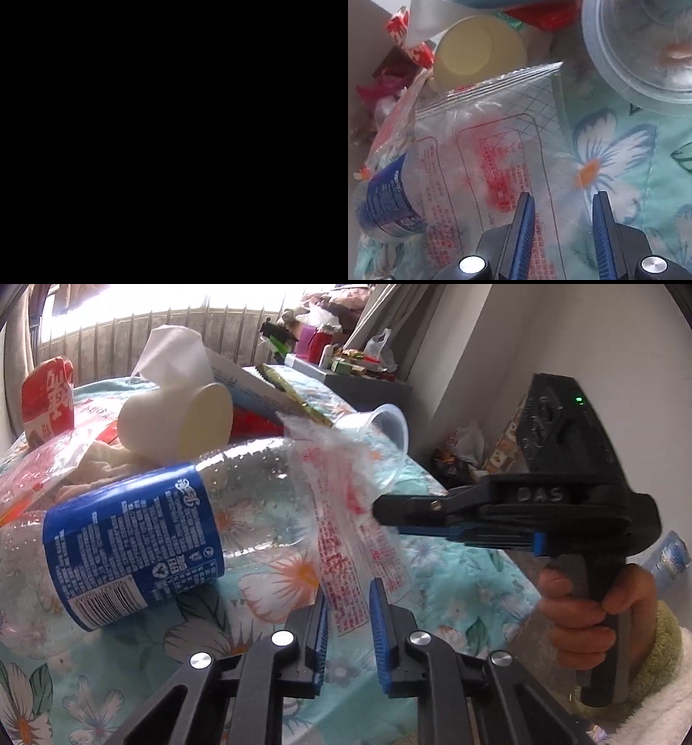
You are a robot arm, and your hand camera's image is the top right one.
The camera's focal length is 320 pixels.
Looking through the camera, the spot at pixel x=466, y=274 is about 8.0 centimetres away.
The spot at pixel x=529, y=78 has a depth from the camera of 14.4 centimetres.
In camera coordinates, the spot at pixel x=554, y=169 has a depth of 14.2 centimetres.
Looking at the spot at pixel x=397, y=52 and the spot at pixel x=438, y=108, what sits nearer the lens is the spot at pixel x=438, y=108.
